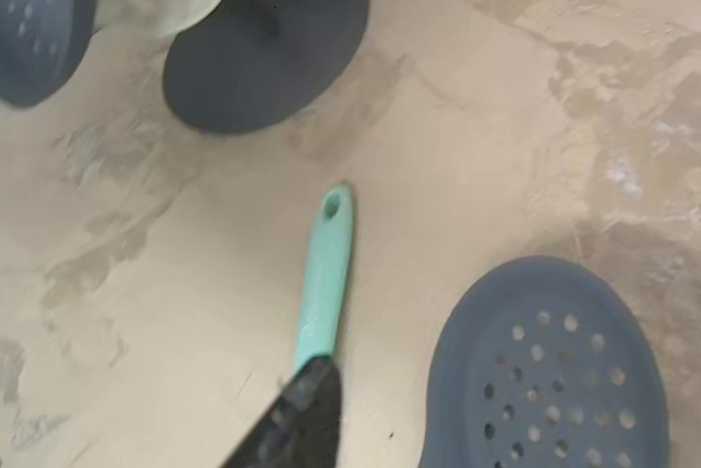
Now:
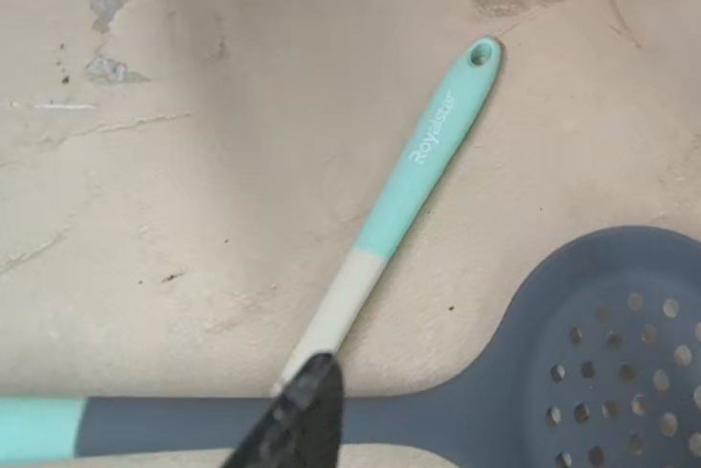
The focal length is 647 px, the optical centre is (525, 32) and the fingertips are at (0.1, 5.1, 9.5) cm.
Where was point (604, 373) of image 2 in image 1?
[521, 406]
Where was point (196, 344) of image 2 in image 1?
out of view
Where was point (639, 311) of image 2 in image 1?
[524, 338]
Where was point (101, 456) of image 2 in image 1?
out of view
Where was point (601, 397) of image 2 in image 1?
[526, 427]
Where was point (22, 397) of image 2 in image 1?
out of view
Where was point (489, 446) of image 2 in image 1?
out of view
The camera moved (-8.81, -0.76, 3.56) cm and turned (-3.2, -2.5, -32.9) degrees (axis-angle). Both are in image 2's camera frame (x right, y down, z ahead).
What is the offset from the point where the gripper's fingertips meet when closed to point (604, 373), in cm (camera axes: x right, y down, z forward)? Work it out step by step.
Same point in image 1: (521, 406)
Lens distortion: small
With the camera's turn undone = (521, 406) rotated by (3.2, 2.5, 32.9) degrees = (362, 307)
Parallax in x = 362 - 604 = -242 px
Pixels from centre = 362 - 525 = -163 px
Depth = (focal length × move right - pixels from centre × move ahead) / parallax = (647 × (-8.81) - (-163) × 3.56) / (-242) = (-5700.07 - (-580.28)) / (-242) = -5119.79 / (-242) = 21.2 cm
Right of the camera ≈ 2.6 cm
Down from the camera ≈ 10.4 cm
Offset = (right, down, depth) - fingertips = (2.6, 10.4, 21.2) - (0.1, 5.1, 9.5) = (2.5, 5.3, 11.7) cm
Between the fingers? no
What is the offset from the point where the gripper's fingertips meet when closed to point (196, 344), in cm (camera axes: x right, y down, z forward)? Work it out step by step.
Same point in image 1: out of view, so can't triangulate
Depth by eye ≈ 22.7 cm
Right of the camera ≈ -11.6 cm
Down from the camera ≈ 10.2 cm
Offset = (right, down, depth) - fingertips = (-11.6, 10.2, 22.7) - (0.1, 5.1, 9.5) = (-11.7, 5.1, 13.2) cm
Between the fingers? no
